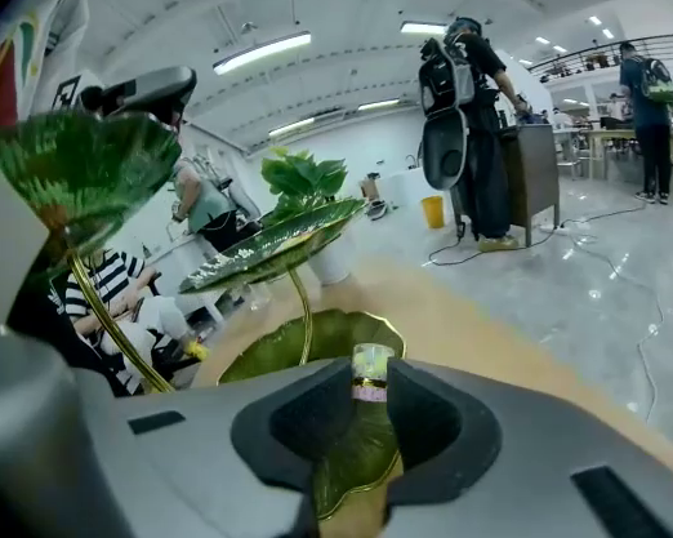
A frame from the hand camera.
Prompt: What's the depth of the lowest leaf at column 282, row 345 in this frame in m?
Response: 0.27 m

Prompt: In this picture, how far from the camera is the point at column 458, row 225 in m?
Response: 1.47 m

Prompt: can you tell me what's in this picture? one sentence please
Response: a gripper holds a small shiny item near some green leaf-shaped dishes on a table, with several people standing and sitting in a big bright room behind.

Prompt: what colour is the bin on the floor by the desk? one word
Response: yellow

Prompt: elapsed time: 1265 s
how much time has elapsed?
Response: 1265 seconds

Prompt: From the lowest leaf at column 282, row 345, how far is the point at column 423, row 226 in m?
Response: 2.01 m

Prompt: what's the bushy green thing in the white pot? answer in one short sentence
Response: it's a leafy potted plant.

Prompt: In terms of distance from the camera, by what margin does the point at column 423, row 226 exceed the point at column 458, row 203 in m?
Response: 0.49 m

